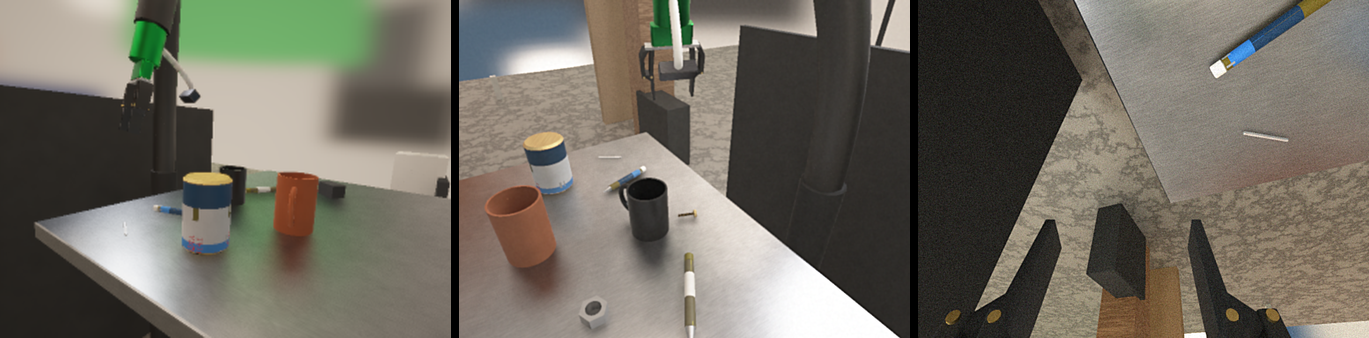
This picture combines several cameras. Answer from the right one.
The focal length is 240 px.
Measured point to point, the marker at pixel (x=1266, y=35) and the surface at (x=1360, y=262) are 271.8 cm apart.
Looking through the camera, the marker at pixel (x=1266, y=35) is about 20.3 cm away.
As far as I can tell, the surface at (x=1360, y=262) is 207.6 cm from the camera.
The estimated depth of the surface at (x=1148, y=167) from the camera is 134.7 cm.
From the lens, the surface at (x=1344, y=108) is about 26.2 cm away.
Along the camera's viewing axis, the surface at (x=1286, y=15) is 19.6 cm out.
The distance from the camera to the surface at (x=1283, y=54) comes out to 22.5 cm.
The distance between the lens and the surface at (x=1186, y=155) is 31.1 cm.
